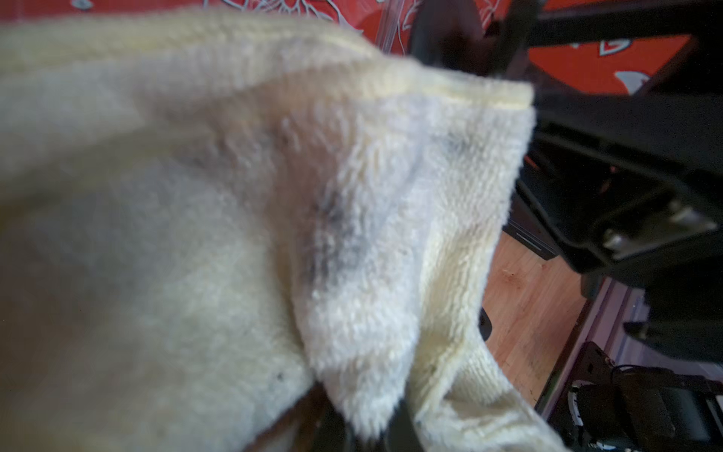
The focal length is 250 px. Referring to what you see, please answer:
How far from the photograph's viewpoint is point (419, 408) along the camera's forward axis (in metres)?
0.07

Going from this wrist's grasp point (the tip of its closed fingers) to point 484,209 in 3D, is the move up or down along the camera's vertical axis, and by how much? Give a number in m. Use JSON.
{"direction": "up", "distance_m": 0.053}

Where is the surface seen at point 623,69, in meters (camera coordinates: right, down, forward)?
(0.417, -0.227, 0.408)

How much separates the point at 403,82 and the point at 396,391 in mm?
68

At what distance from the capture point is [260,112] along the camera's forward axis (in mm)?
50

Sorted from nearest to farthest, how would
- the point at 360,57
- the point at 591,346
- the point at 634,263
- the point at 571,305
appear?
the point at 360,57, the point at 634,263, the point at 591,346, the point at 571,305

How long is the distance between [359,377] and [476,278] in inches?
1.62

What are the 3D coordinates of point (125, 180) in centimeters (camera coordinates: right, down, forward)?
(-5.0, -0.7, 5.2)

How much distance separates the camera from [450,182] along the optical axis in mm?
67

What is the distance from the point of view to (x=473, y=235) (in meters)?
0.07

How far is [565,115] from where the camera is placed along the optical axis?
67 mm

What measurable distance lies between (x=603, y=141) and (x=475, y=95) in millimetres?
39

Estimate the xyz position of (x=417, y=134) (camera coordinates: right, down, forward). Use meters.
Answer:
(0.011, -0.018, 0.057)

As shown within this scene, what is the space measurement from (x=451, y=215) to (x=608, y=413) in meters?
0.45

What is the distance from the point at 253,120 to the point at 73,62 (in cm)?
3.8

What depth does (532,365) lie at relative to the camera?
14.62 inches

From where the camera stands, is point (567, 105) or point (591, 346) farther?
point (591, 346)

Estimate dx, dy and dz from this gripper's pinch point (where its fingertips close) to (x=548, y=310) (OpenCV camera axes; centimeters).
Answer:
(30.7, 9.5, 33.1)

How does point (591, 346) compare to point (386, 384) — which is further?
point (591, 346)

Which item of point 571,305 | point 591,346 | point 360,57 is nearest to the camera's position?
point 360,57

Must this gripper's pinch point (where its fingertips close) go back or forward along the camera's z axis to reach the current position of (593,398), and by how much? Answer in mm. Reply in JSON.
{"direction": "forward", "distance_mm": 247}

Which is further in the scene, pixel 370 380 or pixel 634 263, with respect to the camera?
pixel 634 263

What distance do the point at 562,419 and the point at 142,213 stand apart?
0.50 meters

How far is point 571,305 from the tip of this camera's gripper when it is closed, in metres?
0.51

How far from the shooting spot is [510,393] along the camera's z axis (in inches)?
3.22

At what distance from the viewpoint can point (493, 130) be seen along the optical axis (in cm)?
6.3

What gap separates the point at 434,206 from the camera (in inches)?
2.68
